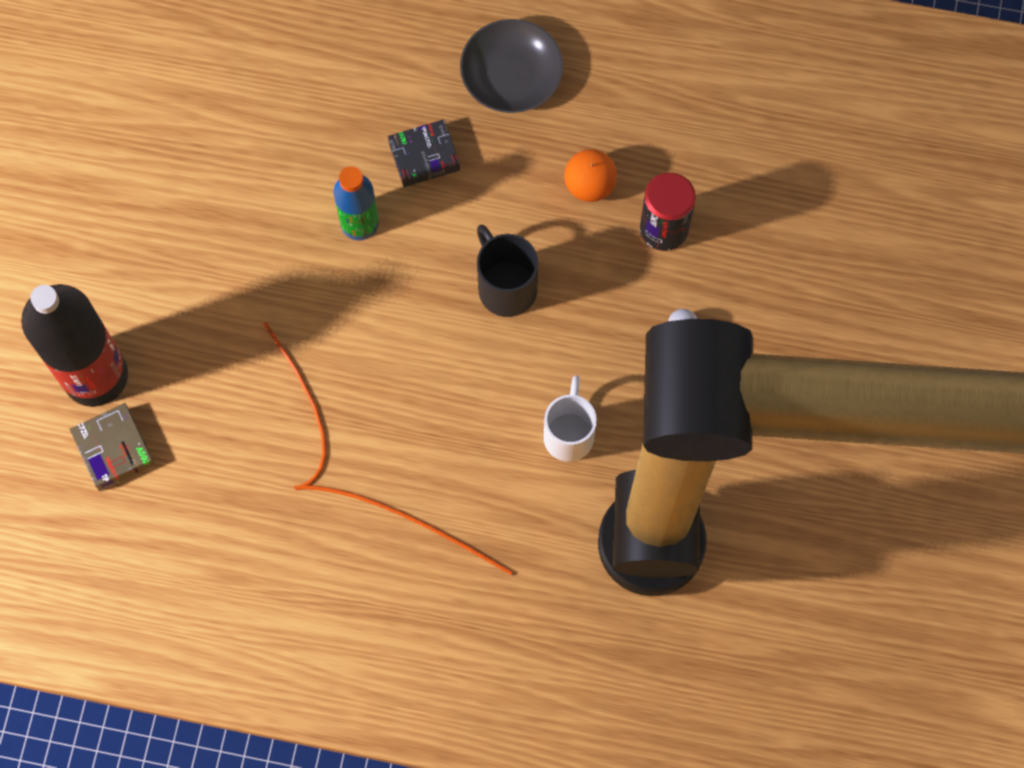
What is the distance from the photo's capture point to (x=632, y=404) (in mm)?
2724

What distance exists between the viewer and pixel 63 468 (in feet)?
8.862

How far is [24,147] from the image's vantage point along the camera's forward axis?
9.292ft

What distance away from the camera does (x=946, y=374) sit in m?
2.010

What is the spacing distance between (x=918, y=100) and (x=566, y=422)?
0.669 metres

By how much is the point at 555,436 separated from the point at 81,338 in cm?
62.3

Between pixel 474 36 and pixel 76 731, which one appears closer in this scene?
pixel 474 36

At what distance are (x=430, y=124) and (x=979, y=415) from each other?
3.481 feet

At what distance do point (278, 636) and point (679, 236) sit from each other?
73.8cm

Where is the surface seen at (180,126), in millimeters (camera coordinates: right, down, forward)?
(-453, -352, 2841)

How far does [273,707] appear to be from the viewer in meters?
2.611

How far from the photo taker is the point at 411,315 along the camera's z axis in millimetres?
2761

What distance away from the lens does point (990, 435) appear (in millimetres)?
2006

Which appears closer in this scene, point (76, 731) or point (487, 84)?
point (487, 84)

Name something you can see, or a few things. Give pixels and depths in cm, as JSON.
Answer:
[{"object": "bottle", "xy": [74, 344], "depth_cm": 250.2}, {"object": "bowl", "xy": [511, 65], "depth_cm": 286.2}]

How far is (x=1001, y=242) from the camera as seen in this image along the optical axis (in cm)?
278.9

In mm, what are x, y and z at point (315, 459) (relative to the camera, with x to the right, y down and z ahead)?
(-256, 98, 2704)

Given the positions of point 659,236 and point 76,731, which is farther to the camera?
point 76,731
